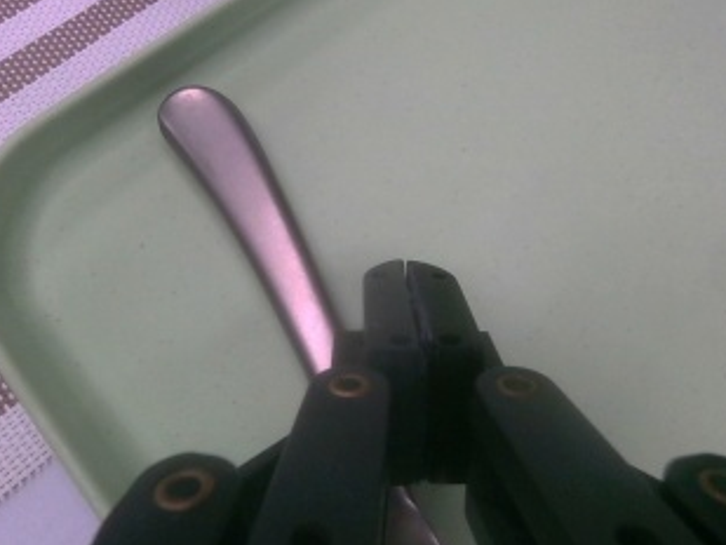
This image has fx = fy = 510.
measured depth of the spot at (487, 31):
5.4 inches
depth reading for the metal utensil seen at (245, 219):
4.6 inches
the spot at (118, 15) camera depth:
5.5 inches
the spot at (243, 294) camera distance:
4.5 inches
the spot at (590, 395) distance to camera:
4.4 inches
